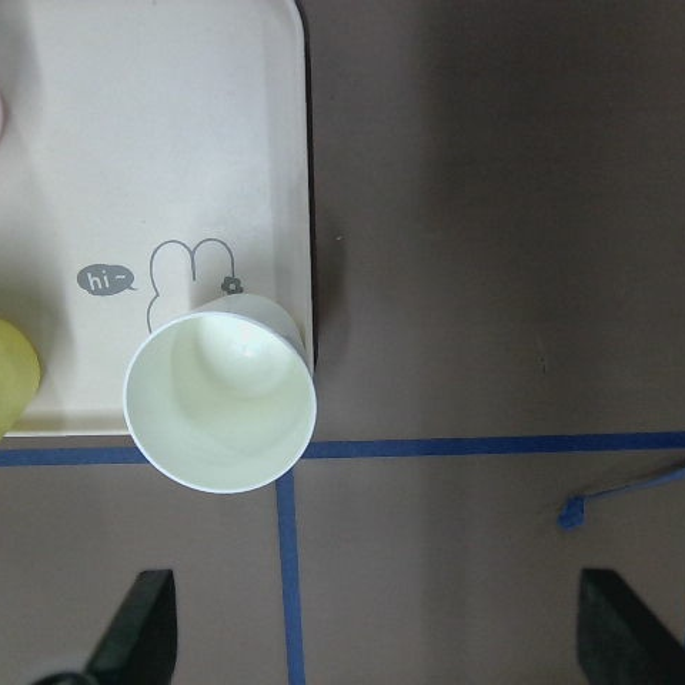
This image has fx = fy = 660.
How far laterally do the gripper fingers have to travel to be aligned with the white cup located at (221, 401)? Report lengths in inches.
I need to move sideways to line up with the white cup located at (221, 401), and the move is 2.8 inches to the left.
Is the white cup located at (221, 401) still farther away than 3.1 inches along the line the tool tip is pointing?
Yes
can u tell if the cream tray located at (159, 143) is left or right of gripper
With the gripper as reference, the cream tray located at (159, 143) sits to the left.
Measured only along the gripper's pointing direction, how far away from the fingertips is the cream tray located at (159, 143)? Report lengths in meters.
Moving straight along its axis, the tool tip reaches the level of the cream tray located at (159, 143) after 0.168 meters.
